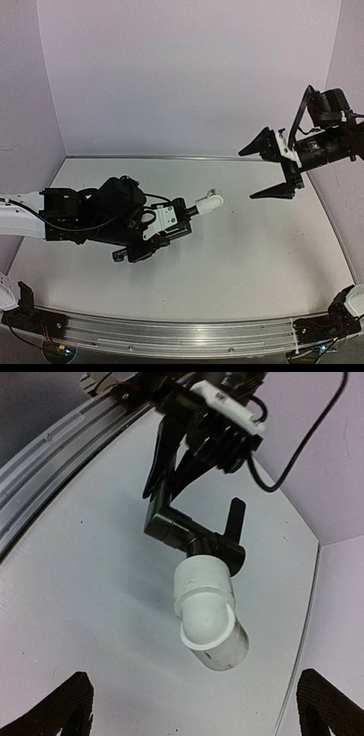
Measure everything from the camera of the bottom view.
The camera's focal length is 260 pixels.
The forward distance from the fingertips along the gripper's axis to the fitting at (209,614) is 42 millimetres.
